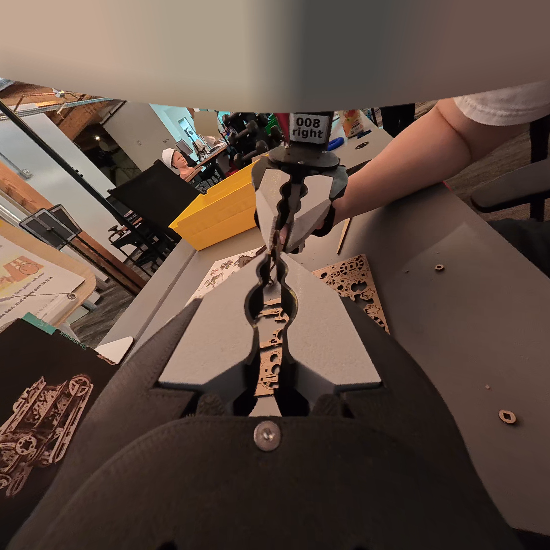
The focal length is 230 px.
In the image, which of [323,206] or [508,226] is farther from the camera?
[508,226]

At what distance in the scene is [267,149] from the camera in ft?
3.59

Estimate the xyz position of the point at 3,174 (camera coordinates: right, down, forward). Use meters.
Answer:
(-2.527, -0.930, 2.144)

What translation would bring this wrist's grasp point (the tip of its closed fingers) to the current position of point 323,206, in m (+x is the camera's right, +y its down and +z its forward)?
(0.039, -0.040, 0.031)

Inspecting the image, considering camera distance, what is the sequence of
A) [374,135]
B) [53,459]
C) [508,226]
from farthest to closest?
[374,135] > [508,226] > [53,459]

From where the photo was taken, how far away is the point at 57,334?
310 mm

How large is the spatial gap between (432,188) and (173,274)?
0.61 meters

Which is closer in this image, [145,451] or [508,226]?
[145,451]

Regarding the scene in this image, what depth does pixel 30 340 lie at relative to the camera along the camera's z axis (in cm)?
28.4

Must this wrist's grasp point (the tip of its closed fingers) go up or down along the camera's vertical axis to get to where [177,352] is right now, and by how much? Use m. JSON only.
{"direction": "down", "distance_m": 0.039}

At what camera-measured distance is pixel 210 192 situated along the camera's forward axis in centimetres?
75.8

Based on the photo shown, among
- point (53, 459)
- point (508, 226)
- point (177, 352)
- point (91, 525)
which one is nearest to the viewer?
point (91, 525)

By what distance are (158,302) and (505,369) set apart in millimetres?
597

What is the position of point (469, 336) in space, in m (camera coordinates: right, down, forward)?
(0.153, 0.048, 0.181)

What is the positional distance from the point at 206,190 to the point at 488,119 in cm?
510.6

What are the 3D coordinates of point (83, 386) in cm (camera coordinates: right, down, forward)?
(-26.3, 15.3, 31.7)

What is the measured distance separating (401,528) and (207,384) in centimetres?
4.9

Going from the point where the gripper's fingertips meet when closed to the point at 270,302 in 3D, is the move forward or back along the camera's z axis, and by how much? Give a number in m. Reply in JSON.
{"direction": "forward", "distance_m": 0.176}

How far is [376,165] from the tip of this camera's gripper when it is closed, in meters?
0.26

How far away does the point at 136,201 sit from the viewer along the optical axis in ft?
3.32

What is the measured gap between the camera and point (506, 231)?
0.34 meters

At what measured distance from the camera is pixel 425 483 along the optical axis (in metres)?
0.04

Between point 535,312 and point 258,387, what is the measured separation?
23.9 cm

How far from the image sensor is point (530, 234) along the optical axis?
325mm

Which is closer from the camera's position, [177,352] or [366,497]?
[366,497]

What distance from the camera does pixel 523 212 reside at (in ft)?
3.40

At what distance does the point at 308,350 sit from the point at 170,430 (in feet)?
0.14
